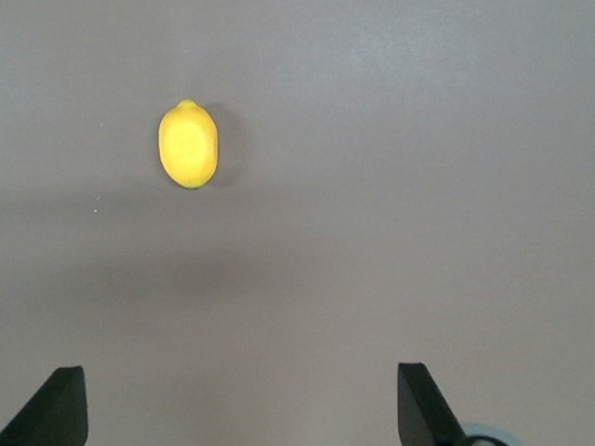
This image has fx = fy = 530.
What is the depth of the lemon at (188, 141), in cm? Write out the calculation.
Real size ≈ 9.0 cm
Opposite edges: (188, 100), (188, 188)
Apparent size = 188 - 100 = 88 px
Distance = focal length × real size / apparent size = 530 × 9.0 / 88 = 54.2 cm
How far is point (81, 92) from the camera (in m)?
0.577
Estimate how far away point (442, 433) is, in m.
0.115
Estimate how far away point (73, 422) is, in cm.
14.0
